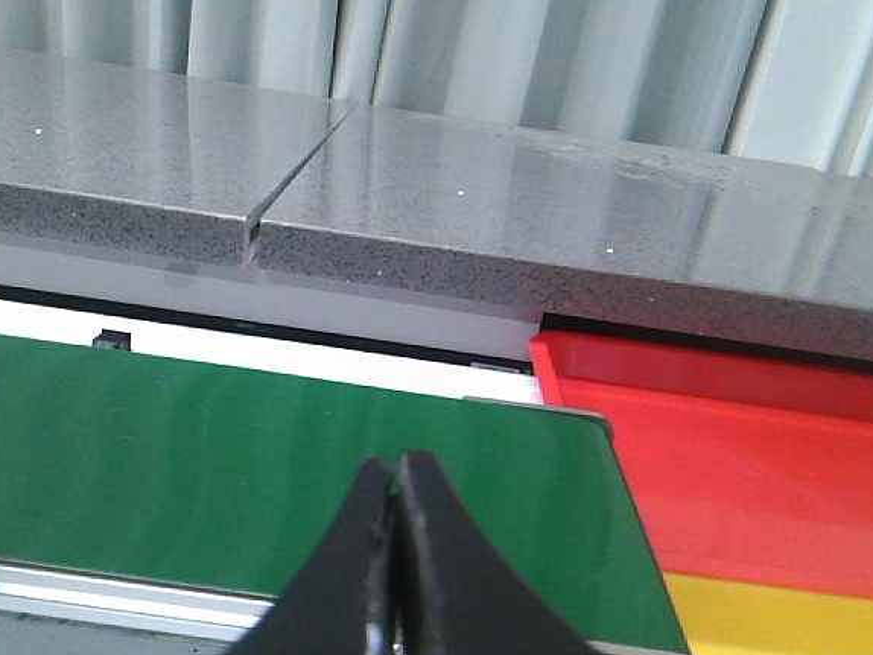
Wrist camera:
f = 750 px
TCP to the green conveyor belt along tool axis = 0.168 metres
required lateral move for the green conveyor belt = Left
